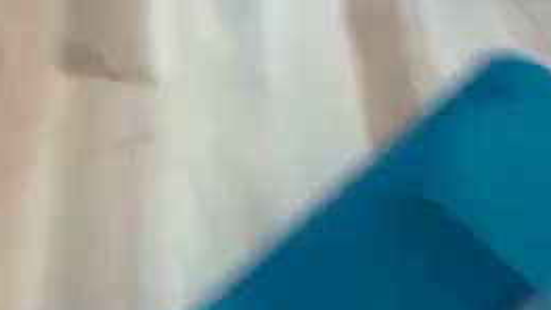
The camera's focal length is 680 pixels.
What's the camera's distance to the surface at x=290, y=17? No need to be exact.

About 13 in

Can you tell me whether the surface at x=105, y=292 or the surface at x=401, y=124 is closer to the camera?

The surface at x=105, y=292

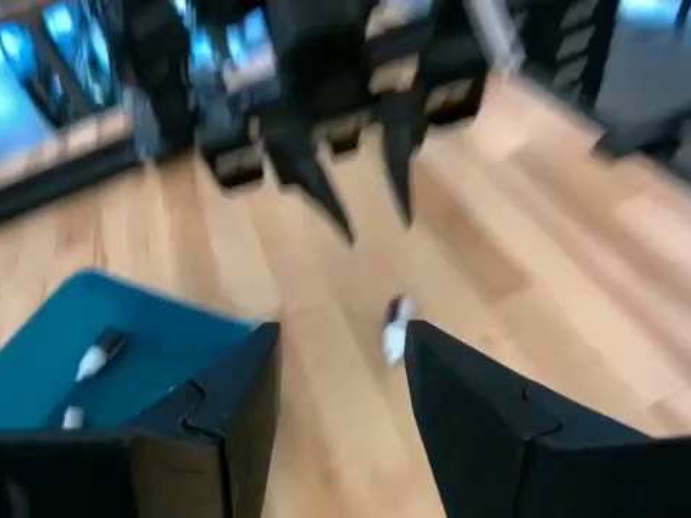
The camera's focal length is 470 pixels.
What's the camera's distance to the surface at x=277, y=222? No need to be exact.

About 17 in

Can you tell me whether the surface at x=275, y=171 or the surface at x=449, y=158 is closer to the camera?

The surface at x=275, y=171

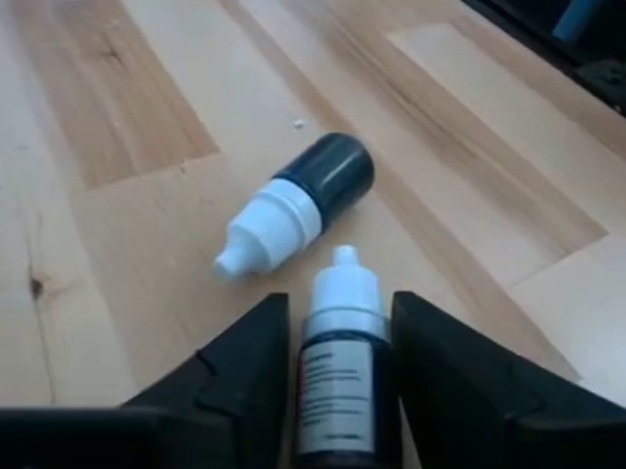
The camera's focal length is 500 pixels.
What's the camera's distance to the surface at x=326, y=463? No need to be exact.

About 3 in

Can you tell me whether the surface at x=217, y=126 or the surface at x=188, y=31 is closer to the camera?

The surface at x=217, y=126

